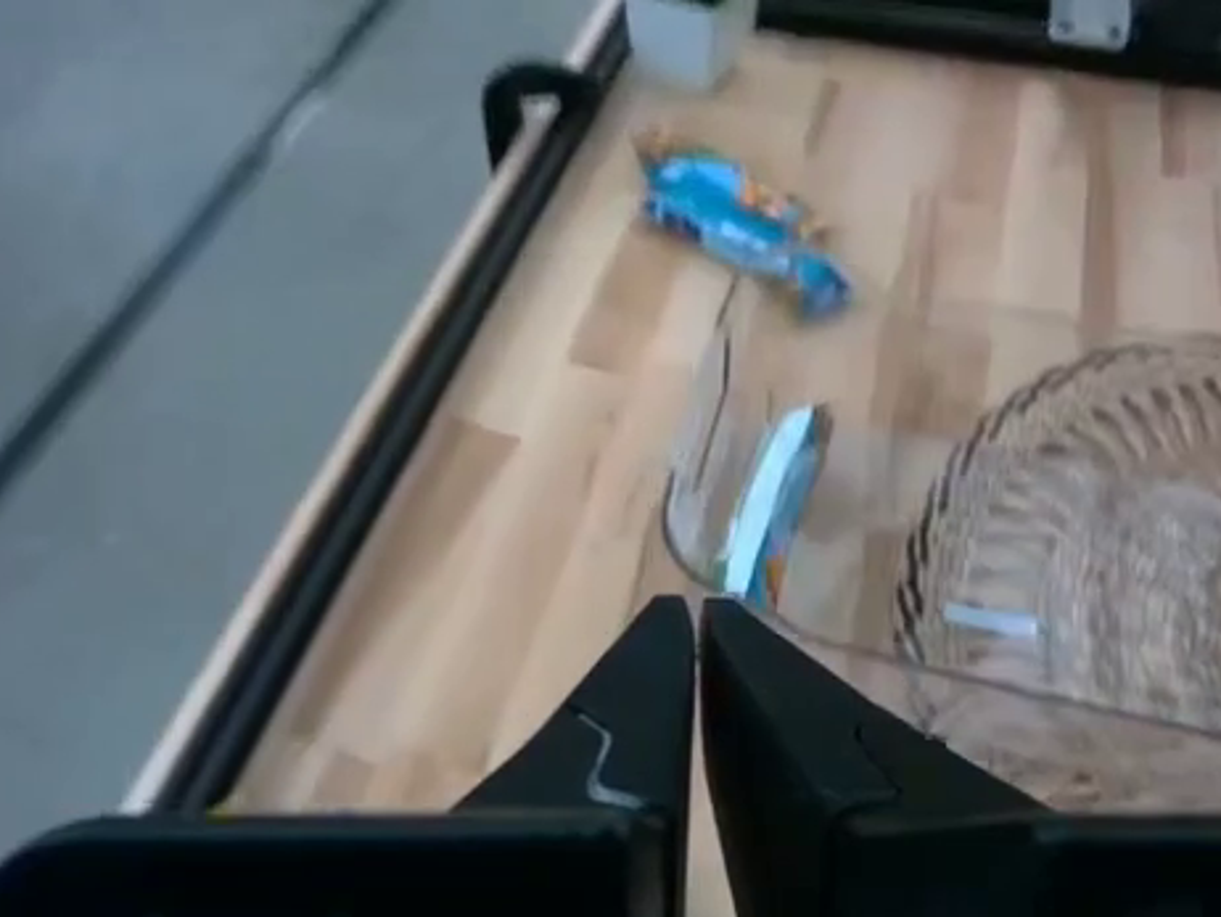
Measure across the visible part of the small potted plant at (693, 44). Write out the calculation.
True size ≈ 7.5 cm
Opposite edges: (632, 44), (743, 44)
Apparent size = 743 - 632 = 111 px
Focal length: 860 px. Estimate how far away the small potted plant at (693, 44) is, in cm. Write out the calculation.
Distance = focal length · true size / apparent size = 860 · 7.5 / 111 = 58.1 cm
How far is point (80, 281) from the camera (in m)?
1.74
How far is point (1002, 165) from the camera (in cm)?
53.3
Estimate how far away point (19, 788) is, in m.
1.20
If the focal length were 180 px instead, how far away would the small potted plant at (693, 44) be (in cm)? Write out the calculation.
Distance = focal length · true size / apparent size = 180 · 7.5 / 111 = 12.2 cm
